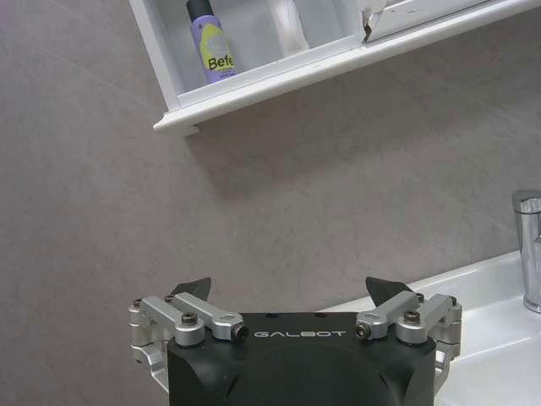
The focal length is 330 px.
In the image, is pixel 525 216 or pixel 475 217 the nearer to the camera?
pixel 525 216

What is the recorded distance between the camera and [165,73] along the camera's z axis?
1.068 feet

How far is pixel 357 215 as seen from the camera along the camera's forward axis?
421mm

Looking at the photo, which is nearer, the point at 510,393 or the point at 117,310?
the point at 510,393

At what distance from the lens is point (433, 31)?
30.7 centimetres

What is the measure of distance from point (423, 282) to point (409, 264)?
2.9cm

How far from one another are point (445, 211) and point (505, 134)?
0.383ft

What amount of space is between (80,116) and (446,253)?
490 mm

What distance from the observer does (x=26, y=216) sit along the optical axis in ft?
1.374

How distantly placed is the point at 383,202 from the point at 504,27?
9.68 inches

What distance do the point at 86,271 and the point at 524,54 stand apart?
0.605 m

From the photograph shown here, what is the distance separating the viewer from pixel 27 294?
43.5 centimetres

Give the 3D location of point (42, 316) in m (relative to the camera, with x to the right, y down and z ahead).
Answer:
(-0.308, 0.146, 0.440)

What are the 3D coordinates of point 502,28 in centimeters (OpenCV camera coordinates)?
(27.0, -21.0, 38.5)

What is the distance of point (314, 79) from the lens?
0.322 m

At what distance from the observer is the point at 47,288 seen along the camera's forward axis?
1.424 feet

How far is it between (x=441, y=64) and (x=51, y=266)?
550mm

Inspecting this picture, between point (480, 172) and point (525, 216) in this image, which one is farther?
point (480, 172)

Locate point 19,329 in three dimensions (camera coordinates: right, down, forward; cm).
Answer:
(-34.1, 16.4, 44.3)

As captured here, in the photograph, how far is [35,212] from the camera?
1.372 feet

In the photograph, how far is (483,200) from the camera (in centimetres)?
41.8
